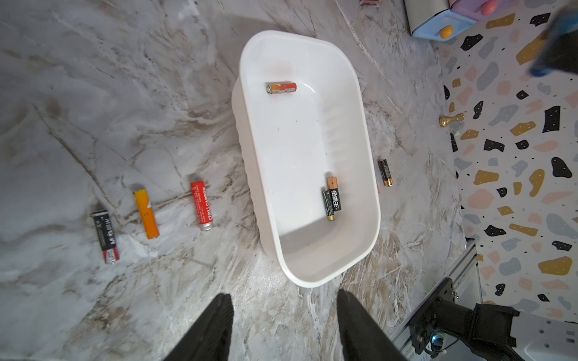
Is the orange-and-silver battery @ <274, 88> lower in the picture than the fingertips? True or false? false
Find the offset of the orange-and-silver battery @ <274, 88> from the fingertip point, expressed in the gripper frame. 1.5cm left / 7.7cm up / 22.6cm forward
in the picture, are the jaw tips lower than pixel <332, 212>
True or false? true
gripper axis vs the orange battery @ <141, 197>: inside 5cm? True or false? false
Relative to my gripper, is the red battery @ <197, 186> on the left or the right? left
